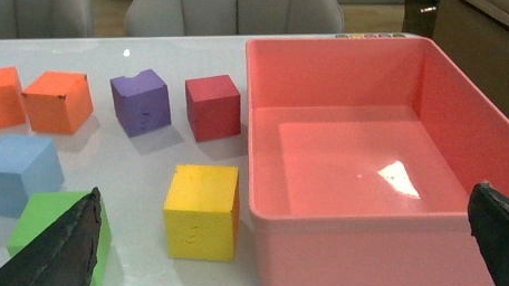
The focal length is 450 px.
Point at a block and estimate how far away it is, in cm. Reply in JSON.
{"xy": [201, 210], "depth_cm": 37.8}
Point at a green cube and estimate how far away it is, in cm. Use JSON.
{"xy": [45, 208], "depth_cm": 37.7}
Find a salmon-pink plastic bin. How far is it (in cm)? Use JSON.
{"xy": [375, 139], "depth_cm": 56.5}
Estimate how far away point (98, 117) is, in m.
0.629
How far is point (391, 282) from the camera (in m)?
0.349
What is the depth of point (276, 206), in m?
0.468
